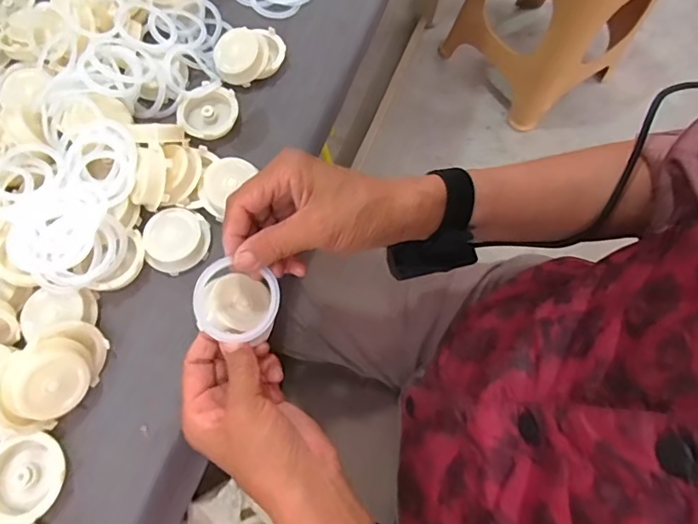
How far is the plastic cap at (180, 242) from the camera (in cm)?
42.2
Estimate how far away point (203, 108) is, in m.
0.468
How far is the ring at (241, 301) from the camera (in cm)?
32.9
